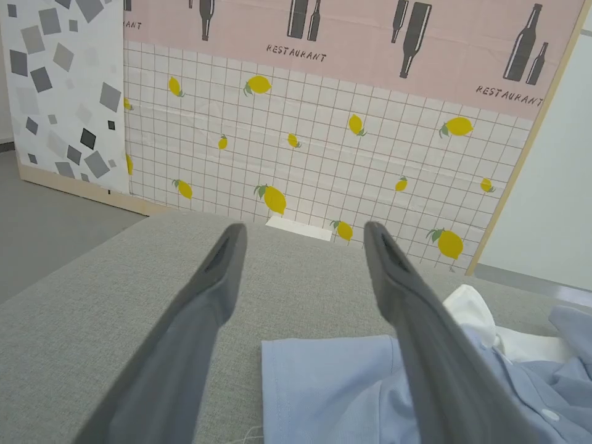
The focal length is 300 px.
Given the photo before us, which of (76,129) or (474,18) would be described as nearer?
(474,18)

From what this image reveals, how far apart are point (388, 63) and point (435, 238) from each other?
0.559 m

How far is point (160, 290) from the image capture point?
340 mm

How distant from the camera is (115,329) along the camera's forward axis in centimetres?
28.6

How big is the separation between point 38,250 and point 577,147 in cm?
177.5

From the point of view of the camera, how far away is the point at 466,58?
778 mm

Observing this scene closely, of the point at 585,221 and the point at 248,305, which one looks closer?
the point at 248,305

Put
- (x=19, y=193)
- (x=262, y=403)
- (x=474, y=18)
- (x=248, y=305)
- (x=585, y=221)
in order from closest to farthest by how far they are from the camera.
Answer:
(x=262, y=403) < (x=248, y=305) < (x=474, y=18) < (x=585, y=221) < (x=19, y=193)

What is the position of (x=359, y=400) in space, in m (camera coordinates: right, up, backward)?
(0.050, -0.140, -0.240)

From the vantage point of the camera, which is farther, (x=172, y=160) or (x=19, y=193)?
(x=19, y=193)

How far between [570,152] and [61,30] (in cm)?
175.0

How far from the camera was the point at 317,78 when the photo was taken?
869 mm

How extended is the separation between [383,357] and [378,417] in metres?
0.078

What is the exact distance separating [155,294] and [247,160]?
744 mm

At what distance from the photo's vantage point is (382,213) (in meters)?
0.992

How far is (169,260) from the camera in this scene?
39.6cm

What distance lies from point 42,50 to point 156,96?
46.7 centimetres

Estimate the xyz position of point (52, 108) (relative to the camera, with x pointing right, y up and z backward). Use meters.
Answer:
(-0.928, 0.433, -1.093)

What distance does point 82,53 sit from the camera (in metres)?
0.975

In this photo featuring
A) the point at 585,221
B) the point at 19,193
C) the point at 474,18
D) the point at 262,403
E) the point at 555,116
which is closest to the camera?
the point at 262,403

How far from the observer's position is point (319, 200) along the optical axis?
40.26 inches

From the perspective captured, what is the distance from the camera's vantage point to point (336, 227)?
1050mm

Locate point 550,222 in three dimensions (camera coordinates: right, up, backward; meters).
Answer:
(0.907, -0.004, -1.061)
